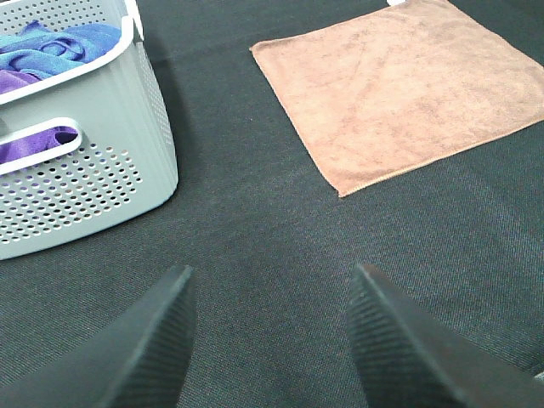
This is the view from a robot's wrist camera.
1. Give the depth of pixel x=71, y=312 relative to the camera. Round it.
about 39 cm
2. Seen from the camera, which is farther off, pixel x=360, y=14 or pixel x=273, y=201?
pixel x=360, y=14
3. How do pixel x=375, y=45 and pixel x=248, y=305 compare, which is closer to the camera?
pixel x=248, y=305
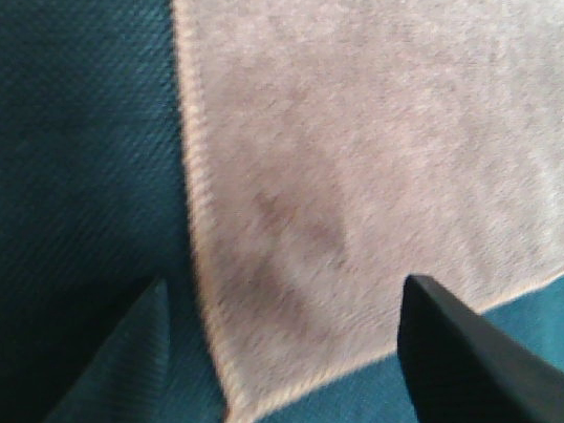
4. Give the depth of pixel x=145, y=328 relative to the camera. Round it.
about 10 cm
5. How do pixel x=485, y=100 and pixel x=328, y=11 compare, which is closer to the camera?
pixel x=328, y=11
